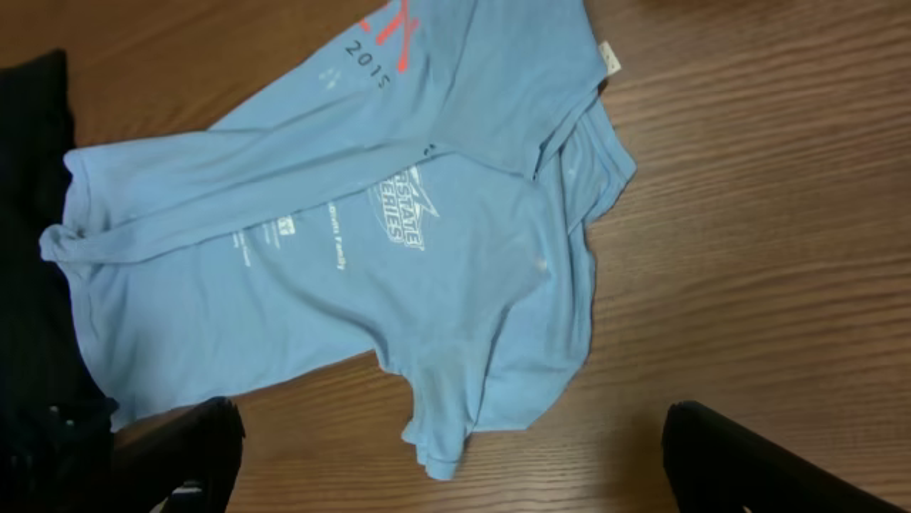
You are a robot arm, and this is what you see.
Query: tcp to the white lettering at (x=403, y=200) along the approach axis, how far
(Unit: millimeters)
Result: ~343 mm
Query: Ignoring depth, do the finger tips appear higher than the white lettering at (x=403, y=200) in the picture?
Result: no
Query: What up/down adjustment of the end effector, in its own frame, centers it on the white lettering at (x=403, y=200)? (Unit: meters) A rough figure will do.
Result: down by 0.06 m
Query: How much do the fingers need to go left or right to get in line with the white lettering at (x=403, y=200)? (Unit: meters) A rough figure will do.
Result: left by 0.05 m
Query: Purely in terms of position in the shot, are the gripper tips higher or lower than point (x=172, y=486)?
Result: higher
